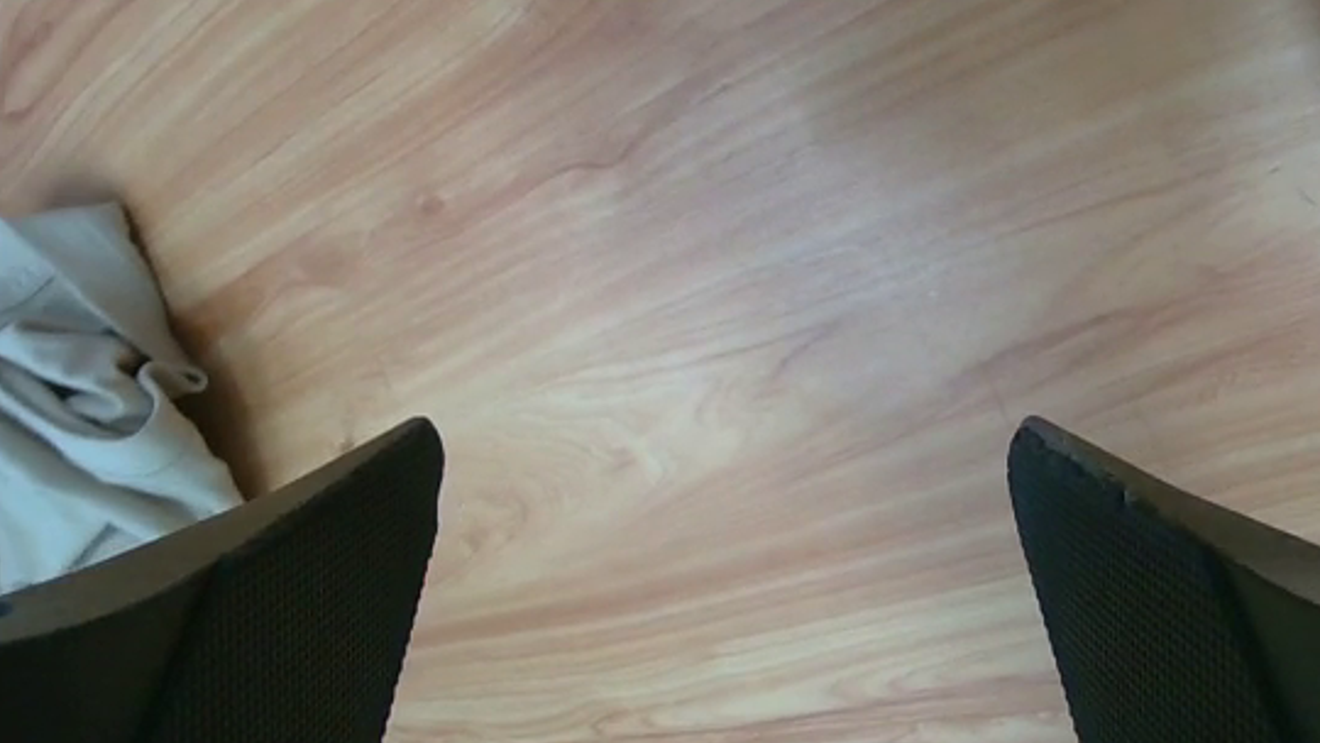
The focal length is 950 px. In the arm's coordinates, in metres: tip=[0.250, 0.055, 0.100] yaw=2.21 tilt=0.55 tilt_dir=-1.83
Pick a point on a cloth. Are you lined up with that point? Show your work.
Cloth: pixel (86, 463)
Spot straight below the gripper: (861, 251)
Error right in the picture ≈ -0.235 m
Error up in the picture ≈ -0.088 m
Picture right, in the arm's axes = (cos(yaw), sin(yaw)) = (cos(2.21), sin(2.21)) = (-0.597, 0.803)
Picture up, in the arm's axes = (-sin(yaw), cos(yaw)) = (-0.803, -0.597)
Move = error right × picture right + error up × picture up = -0.235 × (-0.597, 0.803) + (-0.088) × (-0.803, -0.597) = (0.211, -0.136) m
Target = tip + move = (0.250, 0.055) + (0.211, -0.136) = (0.461, -0.081) m
Distance to move = √(0.211² + (-0.136)²) = 0.251 m
Lined up (within 0.02 m)? 0.251 ≥ 0.02, so no
